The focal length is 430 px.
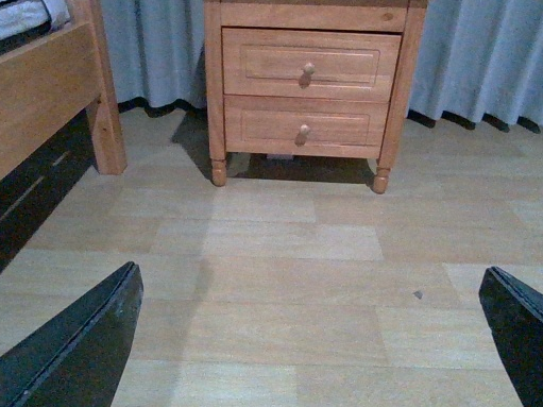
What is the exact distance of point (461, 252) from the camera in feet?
2.967

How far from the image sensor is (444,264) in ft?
2.864

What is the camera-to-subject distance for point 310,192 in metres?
1.083

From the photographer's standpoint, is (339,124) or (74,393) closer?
(74,393)

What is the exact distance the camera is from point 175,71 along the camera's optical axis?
4.290 ft

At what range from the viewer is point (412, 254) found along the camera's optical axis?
0.892 m

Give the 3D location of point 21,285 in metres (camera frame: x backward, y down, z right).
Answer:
(-0.779, 0.150, -0.459)

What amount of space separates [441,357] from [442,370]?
0.99 inches

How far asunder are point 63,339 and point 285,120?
2.997ft

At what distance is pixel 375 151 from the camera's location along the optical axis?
3.237 feet

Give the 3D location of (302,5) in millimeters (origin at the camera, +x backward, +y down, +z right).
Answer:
(-818, -387, 61)

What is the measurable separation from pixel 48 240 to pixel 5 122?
1.020 ft

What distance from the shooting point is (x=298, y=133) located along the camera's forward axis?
975 millimetres

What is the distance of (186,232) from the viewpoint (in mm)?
930

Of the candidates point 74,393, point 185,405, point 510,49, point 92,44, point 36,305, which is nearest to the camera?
point 74,393

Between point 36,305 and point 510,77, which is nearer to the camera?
point 36,305

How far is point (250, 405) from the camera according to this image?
0.603m

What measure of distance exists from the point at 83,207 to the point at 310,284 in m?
0.568

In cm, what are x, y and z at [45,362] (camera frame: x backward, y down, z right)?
(-6.8, 2.5, -3.6)

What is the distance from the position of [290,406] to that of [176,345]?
8.03 inches

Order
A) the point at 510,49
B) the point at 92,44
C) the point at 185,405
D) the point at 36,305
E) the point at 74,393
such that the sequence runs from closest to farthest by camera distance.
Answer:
1. the point at 74,393
2. the point at 185,405
3. the point at 36,305
4. the point at 92,44
5. the point at 510,49

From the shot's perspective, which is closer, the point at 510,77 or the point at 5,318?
the point at 5,318

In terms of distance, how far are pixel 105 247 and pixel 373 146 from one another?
2.066ft
